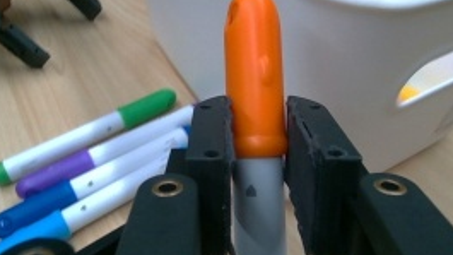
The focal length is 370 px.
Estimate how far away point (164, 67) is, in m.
0.336
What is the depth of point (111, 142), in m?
0.250
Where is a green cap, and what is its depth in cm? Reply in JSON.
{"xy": [156, 105], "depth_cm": 28.2}
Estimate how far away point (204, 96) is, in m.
0.285
